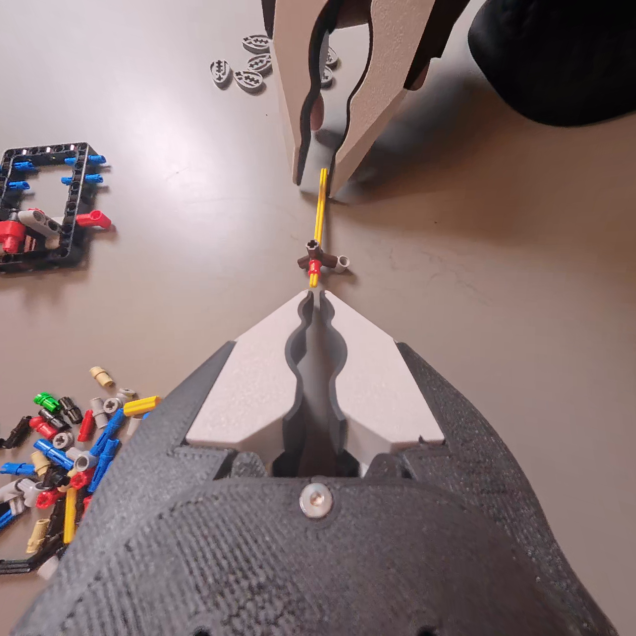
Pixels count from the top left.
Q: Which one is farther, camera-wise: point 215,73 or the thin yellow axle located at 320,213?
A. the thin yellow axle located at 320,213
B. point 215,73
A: B
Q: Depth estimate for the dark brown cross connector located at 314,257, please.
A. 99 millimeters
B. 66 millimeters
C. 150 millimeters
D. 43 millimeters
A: C
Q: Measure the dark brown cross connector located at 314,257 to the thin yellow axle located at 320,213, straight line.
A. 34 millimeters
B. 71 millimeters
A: A
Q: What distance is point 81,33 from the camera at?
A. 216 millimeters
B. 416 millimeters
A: A
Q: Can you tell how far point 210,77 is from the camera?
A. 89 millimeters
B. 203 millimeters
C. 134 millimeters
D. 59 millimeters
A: B
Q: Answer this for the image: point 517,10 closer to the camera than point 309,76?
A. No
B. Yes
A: A
